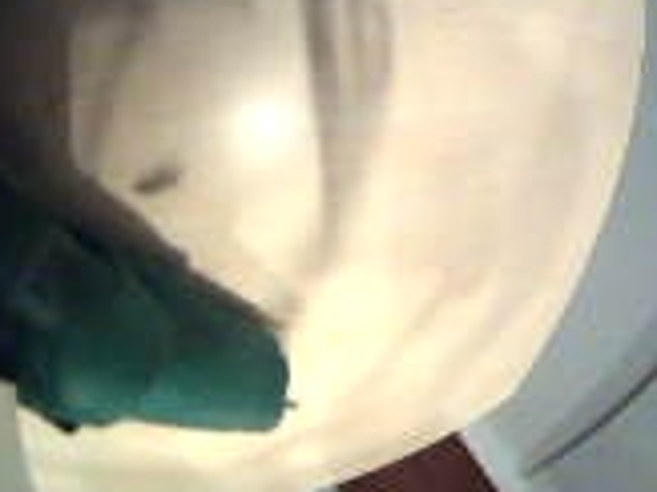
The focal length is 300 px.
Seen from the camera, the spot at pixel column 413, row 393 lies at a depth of 16 centimeters.
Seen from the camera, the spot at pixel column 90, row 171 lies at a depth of 5 centimeters.
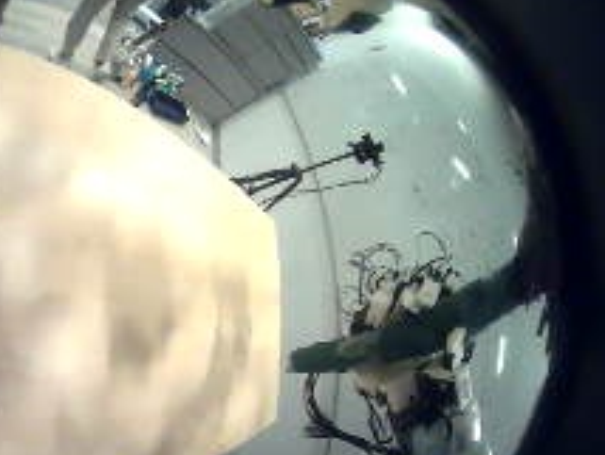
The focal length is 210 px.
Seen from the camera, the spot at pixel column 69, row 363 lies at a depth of 9 centimeters.
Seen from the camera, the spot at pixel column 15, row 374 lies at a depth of 3 centimeters.
